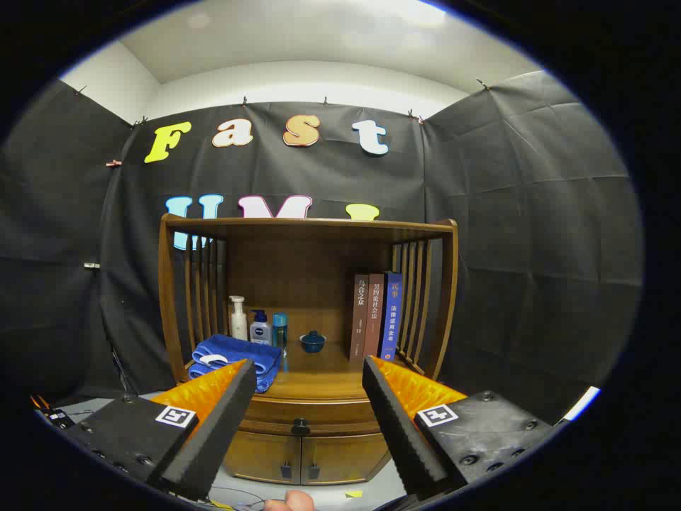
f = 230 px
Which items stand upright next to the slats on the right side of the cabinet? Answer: Three thick books
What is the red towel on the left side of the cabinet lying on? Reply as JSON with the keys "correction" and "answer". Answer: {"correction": "The towel is blue, not red.", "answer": "the wooden cabinet's surface"}
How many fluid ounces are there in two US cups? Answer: Two US cups equal 16 US fluid ounces.
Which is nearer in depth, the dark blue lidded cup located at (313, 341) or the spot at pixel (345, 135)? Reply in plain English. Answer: The dark blue lidded cup located at (313, 341) is nearer.
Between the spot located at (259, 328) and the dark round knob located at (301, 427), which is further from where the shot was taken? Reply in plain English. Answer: The more distant is the spot located at (259, 328).
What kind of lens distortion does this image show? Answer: Wide-angle fisheye distortion
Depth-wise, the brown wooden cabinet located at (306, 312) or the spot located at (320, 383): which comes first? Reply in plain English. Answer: Should be the spot located at (320, 383).
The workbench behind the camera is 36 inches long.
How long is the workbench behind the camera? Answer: 36 inches
